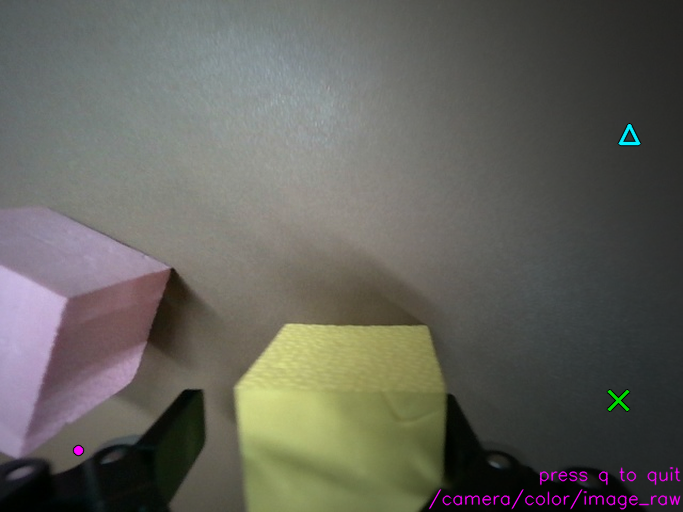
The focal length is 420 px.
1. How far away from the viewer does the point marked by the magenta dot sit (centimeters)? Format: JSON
{"estimate_cm": 20.1}
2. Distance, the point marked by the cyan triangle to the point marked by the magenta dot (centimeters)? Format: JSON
{"estimate_cm": 27.9}
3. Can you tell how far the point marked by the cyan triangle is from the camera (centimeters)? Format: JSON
{"estimate_cm": 15.2}
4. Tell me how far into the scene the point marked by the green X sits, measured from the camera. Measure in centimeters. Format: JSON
{"estimate_cm": 16.9}
